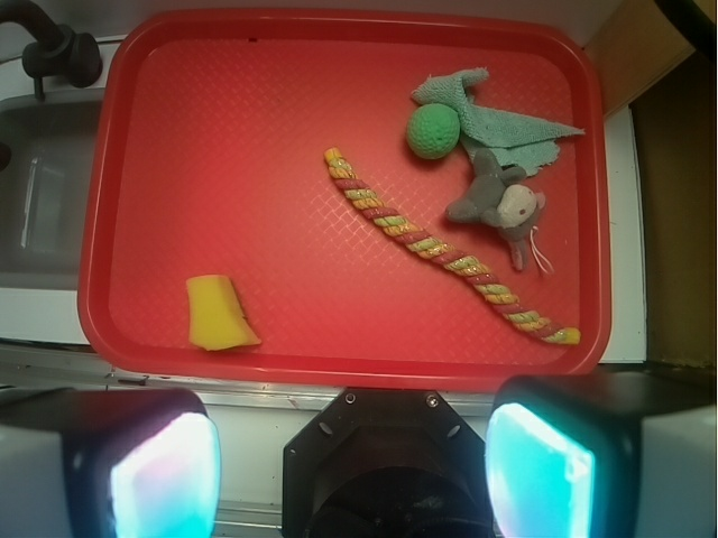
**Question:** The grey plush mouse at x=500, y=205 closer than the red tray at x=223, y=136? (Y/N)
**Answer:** Y

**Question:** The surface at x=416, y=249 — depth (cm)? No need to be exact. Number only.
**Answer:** 28

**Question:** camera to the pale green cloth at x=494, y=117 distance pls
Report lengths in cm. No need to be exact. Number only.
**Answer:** 29

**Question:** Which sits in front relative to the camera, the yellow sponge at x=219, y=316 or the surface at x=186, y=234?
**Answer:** yellow sponge at x=219, y=316

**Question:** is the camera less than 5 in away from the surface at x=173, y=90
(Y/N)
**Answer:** N

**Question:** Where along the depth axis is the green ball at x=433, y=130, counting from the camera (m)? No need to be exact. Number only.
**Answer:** 0.26

